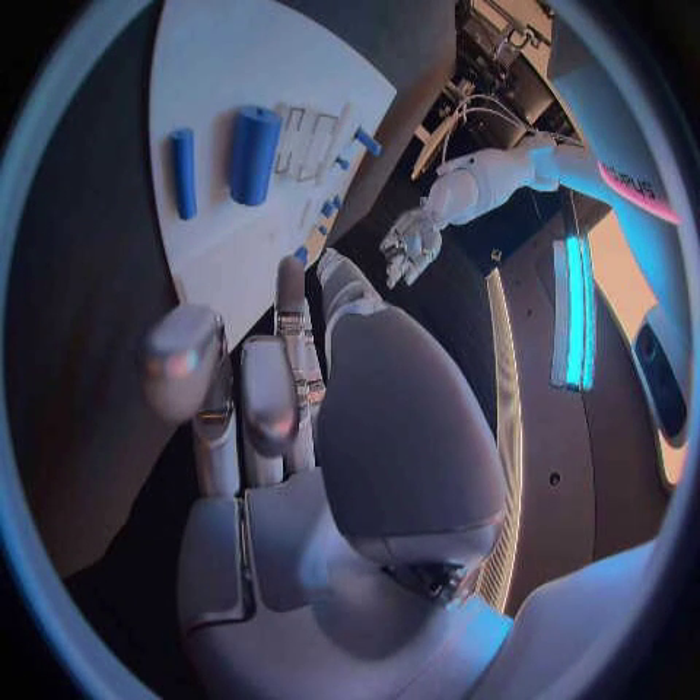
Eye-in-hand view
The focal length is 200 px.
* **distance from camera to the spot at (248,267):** 23.3 centimetres.
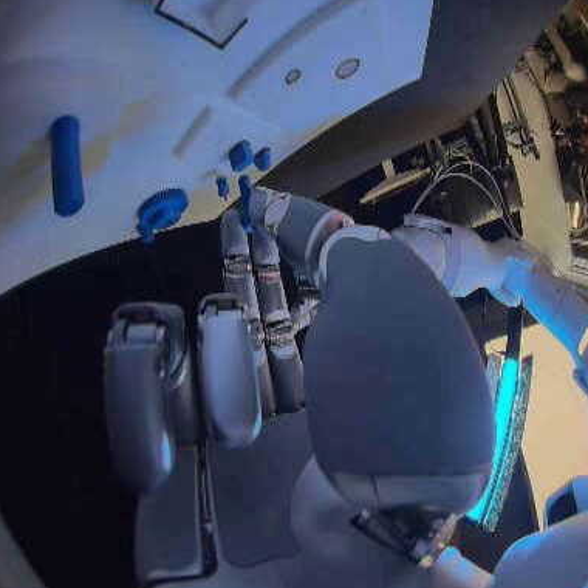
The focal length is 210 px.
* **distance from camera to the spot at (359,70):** 13.6 centimetres.
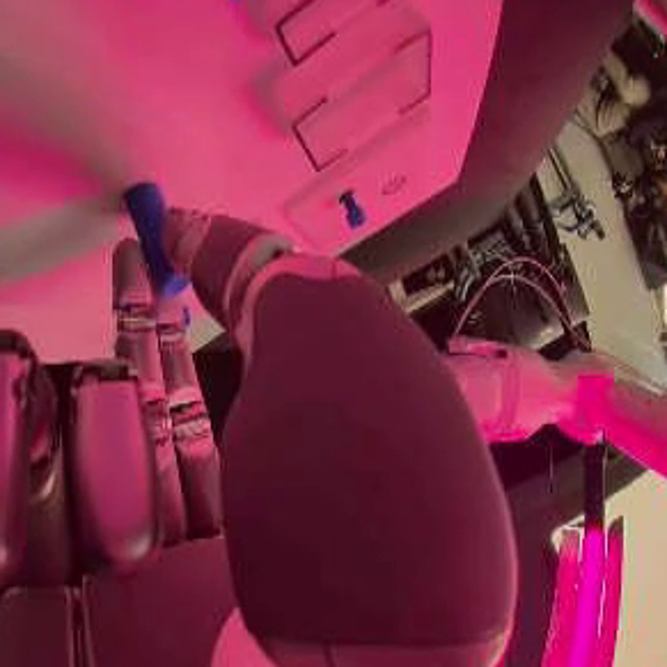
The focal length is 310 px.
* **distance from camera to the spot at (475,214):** 51.7 centimetres.
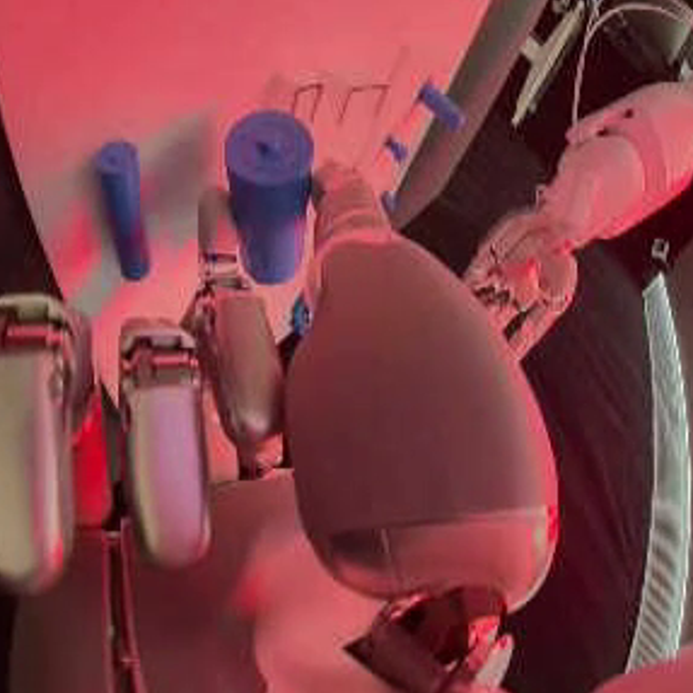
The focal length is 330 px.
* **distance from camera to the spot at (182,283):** 16.4 centimetres.
